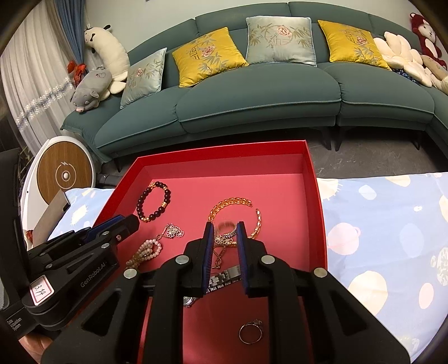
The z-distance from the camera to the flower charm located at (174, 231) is 19 cm.
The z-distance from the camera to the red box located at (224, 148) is 20 cm.
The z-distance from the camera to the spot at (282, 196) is 19 cm.
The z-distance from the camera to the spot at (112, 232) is 13 cm.
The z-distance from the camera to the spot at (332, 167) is 67 cm.
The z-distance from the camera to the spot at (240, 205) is 19 cm.
